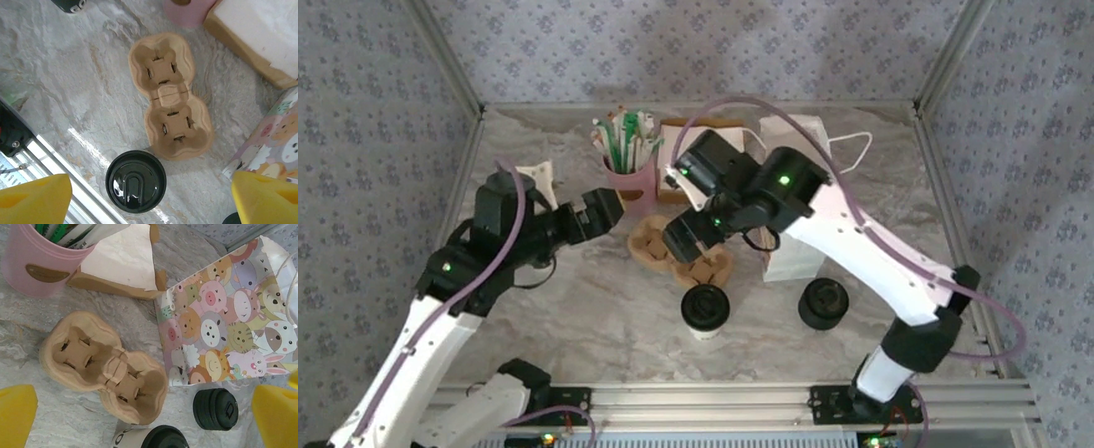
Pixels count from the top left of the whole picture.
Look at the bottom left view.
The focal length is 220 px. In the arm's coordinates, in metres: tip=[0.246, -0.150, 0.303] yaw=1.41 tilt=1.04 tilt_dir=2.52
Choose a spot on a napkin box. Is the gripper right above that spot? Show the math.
Napkin box: at (122, 259)
Where the gripper would land: (21, 409)
Gap right in the picture ≈ 0.132 m
Gap up in the picture ≈ 0.300 m
Picture right, in the arm's axes = (cos(yaw), sin(yaw)) = (cos(1.41), sin(1.41)) = (0.160, 0.987)
Picture up, in the arm's axes = (-sin(yaw), cos(yaw)) = (-0.987, 0.160)
Move = gap right × picture right + gap up × picture up = 0.132 × (0.160, 0.987) + 0.300 × (-0.987, 0.160) = (-0.275, 0.178) m
Target = tip + move = (0.246, -0.150) + (-0.275, 0.178) = (-0.029, 0.028) m
Distance to move = √((-0.275)² + 0.178²) = 0.328 m
Lined up (within 0.02 m)? 0.328 ≥ 0.02, so no
